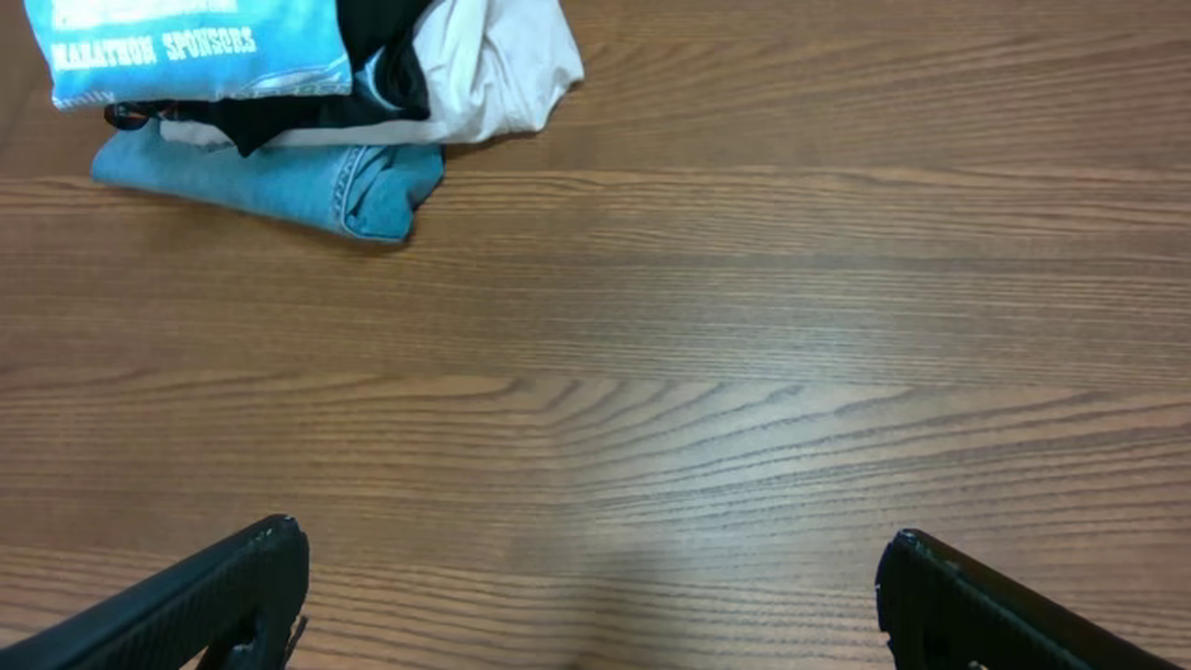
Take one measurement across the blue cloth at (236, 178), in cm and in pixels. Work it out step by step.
Physical span ≈ 26.0 cm
Opposite edges: (94, 166), (429, 195)
Span in pixels = sqrt((429 - 94)^2 + (195 - 166)^2) = 336 px
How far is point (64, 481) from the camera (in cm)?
39.4
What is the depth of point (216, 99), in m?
0.35
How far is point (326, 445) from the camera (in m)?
0.39
